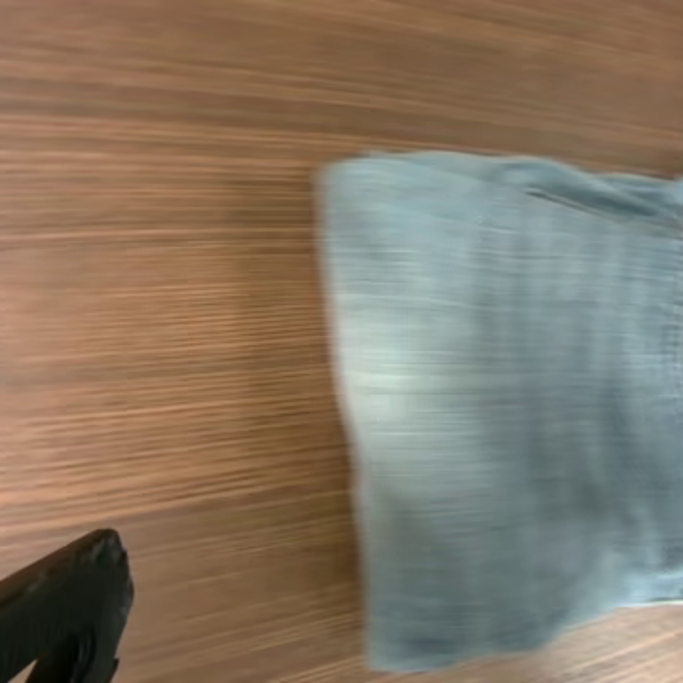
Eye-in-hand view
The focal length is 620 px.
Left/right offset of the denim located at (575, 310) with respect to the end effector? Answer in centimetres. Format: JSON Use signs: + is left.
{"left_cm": -7.0}
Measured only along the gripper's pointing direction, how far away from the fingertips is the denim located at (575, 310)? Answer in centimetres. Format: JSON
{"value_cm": 20.4}
